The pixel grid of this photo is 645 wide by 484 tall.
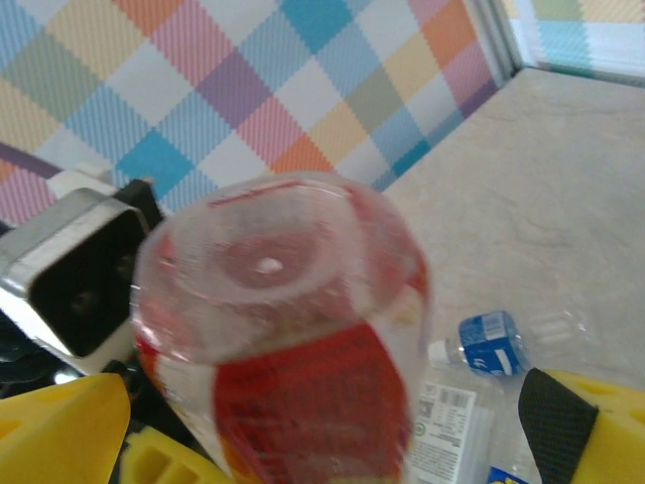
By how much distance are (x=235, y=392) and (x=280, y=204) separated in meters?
0.051

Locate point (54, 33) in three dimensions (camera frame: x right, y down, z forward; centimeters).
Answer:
(-33.9, -27.0, 50.6)

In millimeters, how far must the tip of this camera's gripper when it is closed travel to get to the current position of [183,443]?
66

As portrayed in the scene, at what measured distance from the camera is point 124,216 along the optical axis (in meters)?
0.128

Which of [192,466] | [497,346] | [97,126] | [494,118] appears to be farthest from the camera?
[494,118]

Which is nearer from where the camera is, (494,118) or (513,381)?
(513,381)

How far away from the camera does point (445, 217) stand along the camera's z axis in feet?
1.971

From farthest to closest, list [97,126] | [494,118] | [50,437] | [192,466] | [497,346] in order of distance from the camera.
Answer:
[494,118], [97,126], [497,346], [192,466], [50,437]

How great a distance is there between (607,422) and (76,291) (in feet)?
0.451

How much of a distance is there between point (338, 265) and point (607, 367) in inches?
15.80

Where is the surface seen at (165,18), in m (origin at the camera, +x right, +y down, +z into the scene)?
(-0.208, -0.308, 0.538)

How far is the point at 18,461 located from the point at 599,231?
1.751 ft

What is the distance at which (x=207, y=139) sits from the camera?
636mm

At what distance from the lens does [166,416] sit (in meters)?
0.135

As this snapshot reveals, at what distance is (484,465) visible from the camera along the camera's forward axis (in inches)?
14.21

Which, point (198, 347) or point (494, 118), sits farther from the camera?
point (494, 118)

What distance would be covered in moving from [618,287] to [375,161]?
46.0cm

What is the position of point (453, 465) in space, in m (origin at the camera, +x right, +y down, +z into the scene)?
(0.121, 0.198, 0.350)

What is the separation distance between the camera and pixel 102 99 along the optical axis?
55.9 cm

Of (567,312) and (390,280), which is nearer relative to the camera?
(390,280)

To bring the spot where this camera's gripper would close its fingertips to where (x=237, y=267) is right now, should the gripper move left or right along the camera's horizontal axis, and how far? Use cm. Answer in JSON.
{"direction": "left", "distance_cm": 2.0}

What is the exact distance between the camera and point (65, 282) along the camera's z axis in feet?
0.386

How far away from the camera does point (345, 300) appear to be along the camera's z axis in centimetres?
8.0

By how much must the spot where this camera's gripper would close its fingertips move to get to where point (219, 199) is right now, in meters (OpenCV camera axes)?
(-0.029, -0.048, 0.020)

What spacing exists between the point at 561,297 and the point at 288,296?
44.4 cm

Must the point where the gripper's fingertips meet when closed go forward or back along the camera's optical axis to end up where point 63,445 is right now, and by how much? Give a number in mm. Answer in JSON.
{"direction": "back", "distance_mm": 22}

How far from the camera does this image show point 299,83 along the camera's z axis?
0.643 metres
